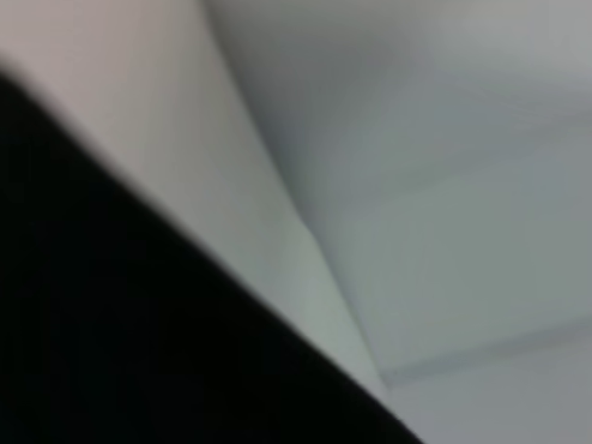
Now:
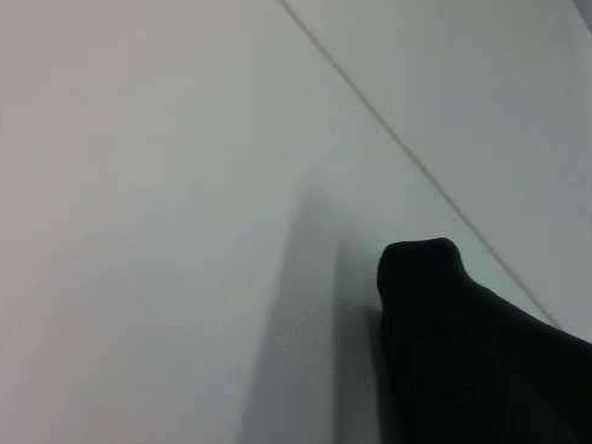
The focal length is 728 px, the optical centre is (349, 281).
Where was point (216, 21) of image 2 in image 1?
out of view
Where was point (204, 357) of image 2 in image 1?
out of view
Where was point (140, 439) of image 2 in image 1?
out of view
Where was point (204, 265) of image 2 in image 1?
out of view
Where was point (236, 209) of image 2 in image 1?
out of view
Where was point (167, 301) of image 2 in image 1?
out of view
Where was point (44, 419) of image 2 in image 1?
out of view
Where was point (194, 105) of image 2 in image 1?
out of view
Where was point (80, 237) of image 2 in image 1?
out of view
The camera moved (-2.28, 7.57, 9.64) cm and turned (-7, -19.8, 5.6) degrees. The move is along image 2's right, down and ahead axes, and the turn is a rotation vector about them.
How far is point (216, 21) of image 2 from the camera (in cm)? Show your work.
Same point in image 1: out of view, so can't triangulate
Depth by eye ≈ 23.9 cm
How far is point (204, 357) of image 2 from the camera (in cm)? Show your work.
Same point in image 1: out of view, so can't triangulate
Depth by eye ≈ 18.1 cm
